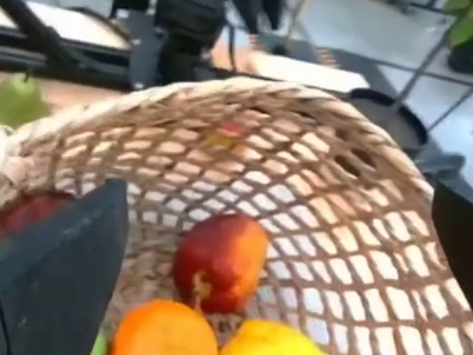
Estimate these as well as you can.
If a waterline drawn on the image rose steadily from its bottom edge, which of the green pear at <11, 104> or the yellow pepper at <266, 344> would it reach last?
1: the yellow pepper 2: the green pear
2
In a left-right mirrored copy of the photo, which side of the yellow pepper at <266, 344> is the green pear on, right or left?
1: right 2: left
1
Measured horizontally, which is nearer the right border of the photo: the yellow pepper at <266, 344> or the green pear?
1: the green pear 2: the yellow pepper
2
